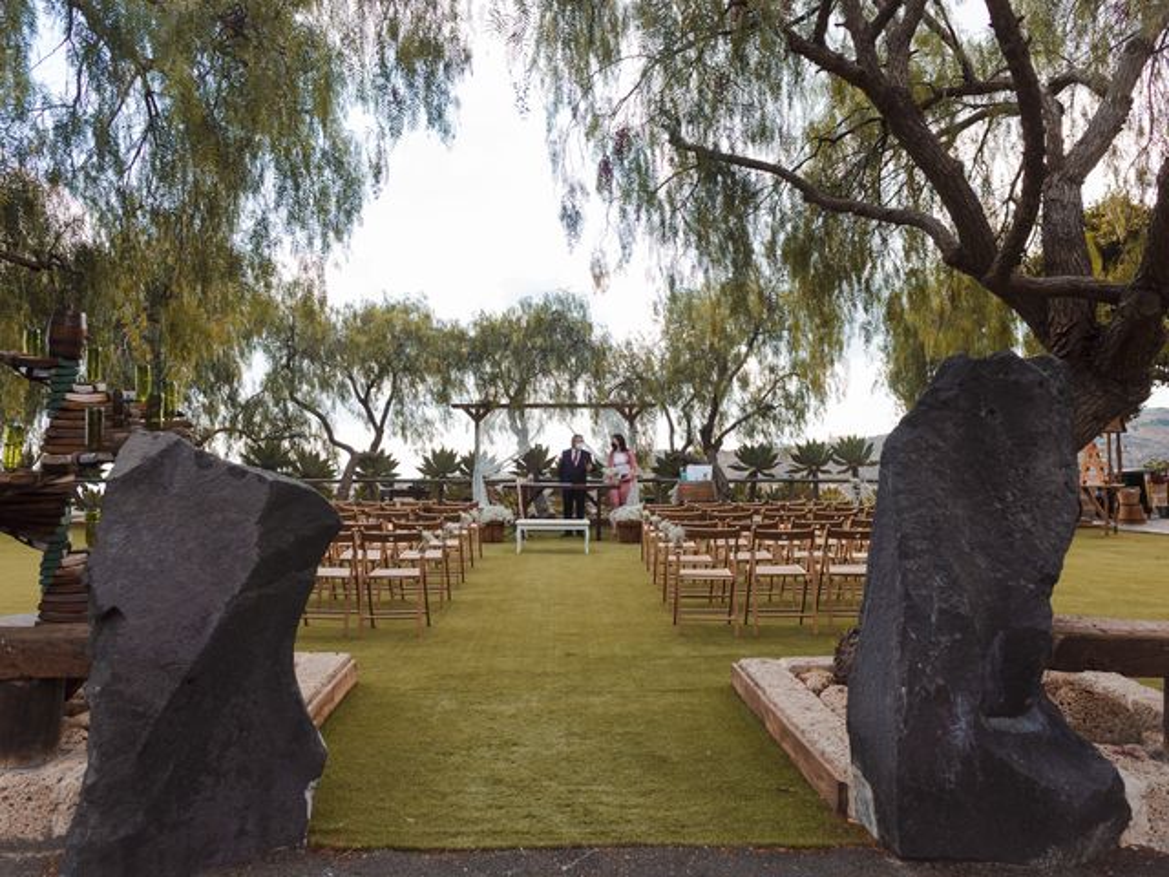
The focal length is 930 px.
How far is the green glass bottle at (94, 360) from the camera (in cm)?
419.1
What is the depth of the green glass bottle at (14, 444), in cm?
397.1
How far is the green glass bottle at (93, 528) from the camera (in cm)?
392.5
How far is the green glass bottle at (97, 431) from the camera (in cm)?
384.4
